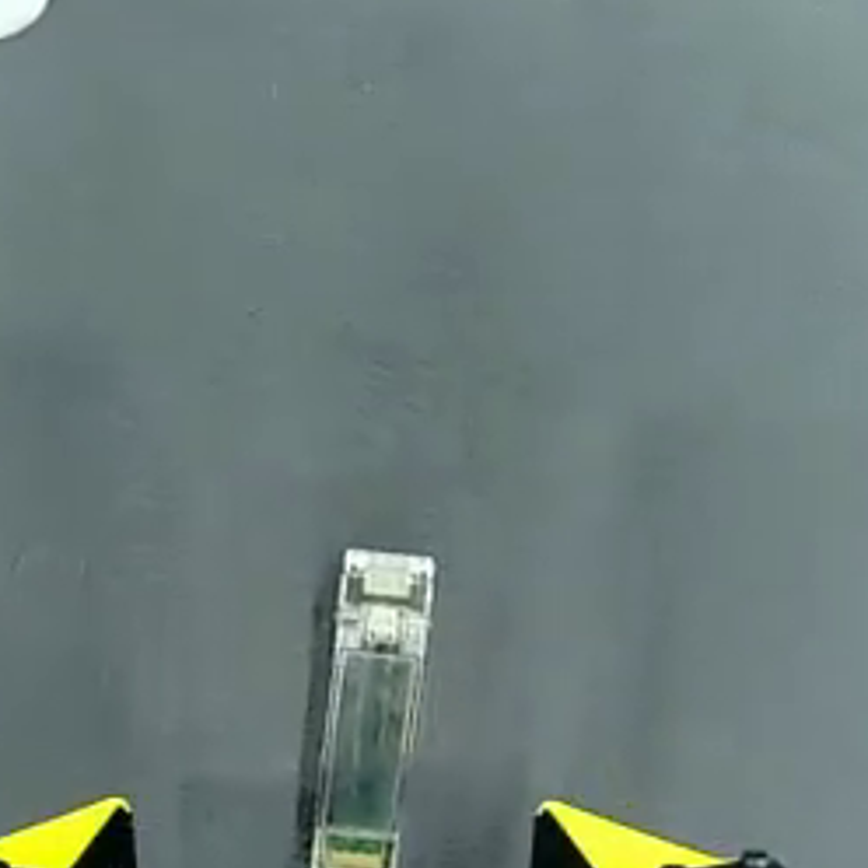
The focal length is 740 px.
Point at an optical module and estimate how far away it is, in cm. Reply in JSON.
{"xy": [372, 687], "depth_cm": 12.2}
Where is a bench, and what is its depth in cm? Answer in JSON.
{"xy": [698, 320], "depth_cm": 12.7}
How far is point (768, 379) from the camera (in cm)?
12.5
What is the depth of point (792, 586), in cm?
12.2
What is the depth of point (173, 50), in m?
0.133
